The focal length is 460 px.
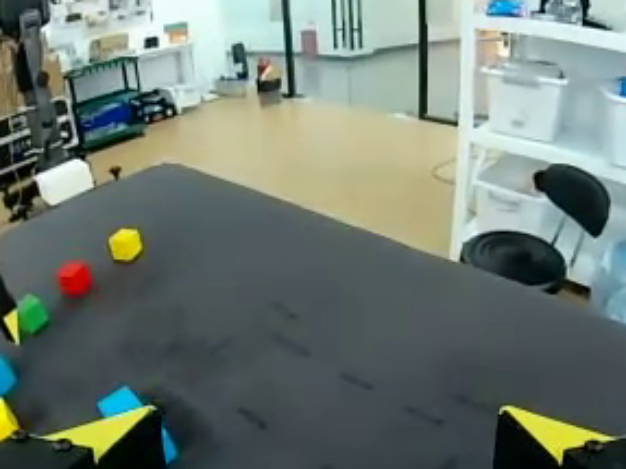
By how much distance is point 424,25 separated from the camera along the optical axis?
10.702 feet

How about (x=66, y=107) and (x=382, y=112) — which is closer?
(x=66, y=107)

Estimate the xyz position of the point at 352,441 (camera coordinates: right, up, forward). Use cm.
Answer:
(2.8, -15.4, 31.8)

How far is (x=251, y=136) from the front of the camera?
3520mm

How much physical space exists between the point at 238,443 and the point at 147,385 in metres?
0.11

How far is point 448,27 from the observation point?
315.3cm

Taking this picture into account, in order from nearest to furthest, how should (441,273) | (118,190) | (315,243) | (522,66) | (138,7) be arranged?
(441,273)
(315,243)
(118,190)
(522,66)
(138,7)

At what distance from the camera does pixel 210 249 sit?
1.908ft

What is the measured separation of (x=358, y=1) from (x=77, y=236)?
358.5cm

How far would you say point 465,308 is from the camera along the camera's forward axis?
1.448 ft

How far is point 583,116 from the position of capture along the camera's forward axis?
1537mm

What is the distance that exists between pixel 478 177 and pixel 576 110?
0.50 meters

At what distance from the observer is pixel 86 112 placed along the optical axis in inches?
144.38

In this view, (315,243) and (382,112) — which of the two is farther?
(382,112)

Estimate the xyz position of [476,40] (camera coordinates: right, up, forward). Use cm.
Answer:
(54.4, 66.5, 139.6)

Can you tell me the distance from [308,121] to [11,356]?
3537 millimetres

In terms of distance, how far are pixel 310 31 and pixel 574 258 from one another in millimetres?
3477

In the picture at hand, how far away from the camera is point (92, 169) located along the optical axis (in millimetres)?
3291

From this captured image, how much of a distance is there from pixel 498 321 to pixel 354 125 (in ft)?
10.81

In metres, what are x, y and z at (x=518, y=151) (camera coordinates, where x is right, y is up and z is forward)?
(0.687, 0.286, 1.432)

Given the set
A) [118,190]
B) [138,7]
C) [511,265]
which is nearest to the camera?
[118,190]

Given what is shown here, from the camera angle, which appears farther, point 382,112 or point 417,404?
point 382,112

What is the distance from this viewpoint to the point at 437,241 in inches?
79.57
